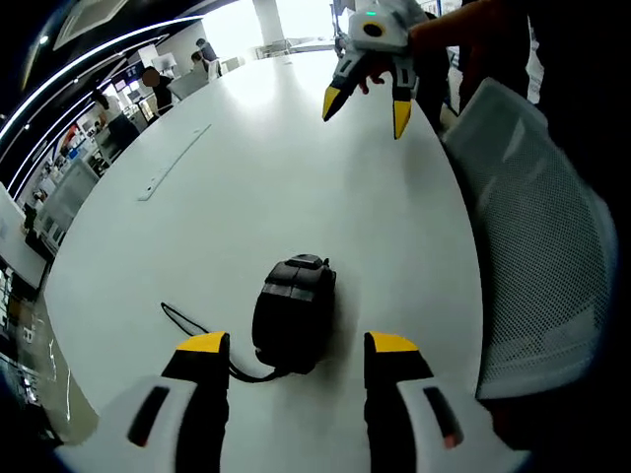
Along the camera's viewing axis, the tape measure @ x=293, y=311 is 117 millimetres out.
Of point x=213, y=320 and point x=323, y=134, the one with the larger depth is point x=323, y=134.
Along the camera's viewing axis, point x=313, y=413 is 141 millimetres out.
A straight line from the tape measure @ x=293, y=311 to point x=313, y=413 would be 119 millimetres long.
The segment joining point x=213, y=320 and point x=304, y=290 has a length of 138 millimetres.
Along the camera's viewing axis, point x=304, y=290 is 125 millimetres out.
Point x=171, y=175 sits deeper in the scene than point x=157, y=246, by 108 millimetres.
